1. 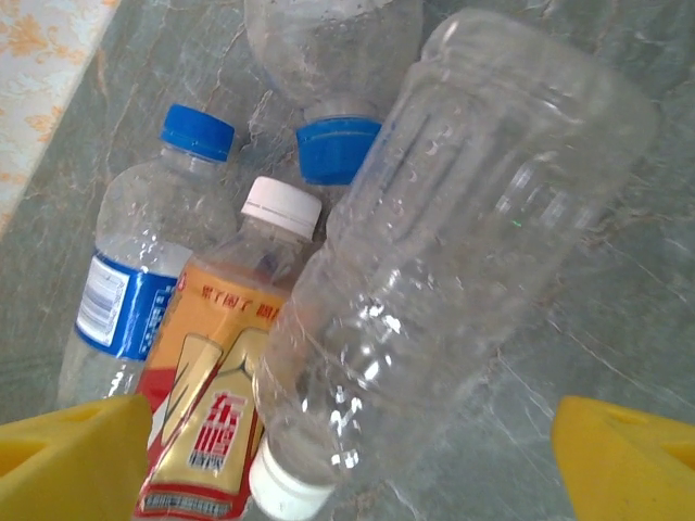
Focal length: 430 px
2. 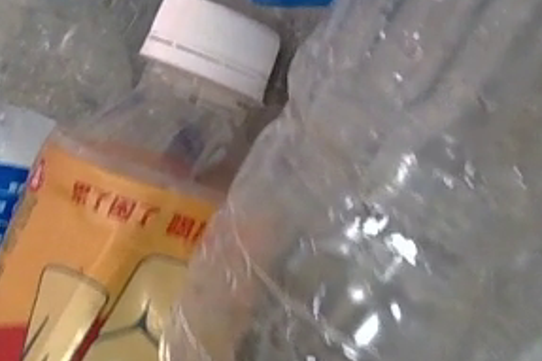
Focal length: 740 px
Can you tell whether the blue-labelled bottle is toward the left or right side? Left
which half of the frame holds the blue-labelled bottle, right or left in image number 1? Left
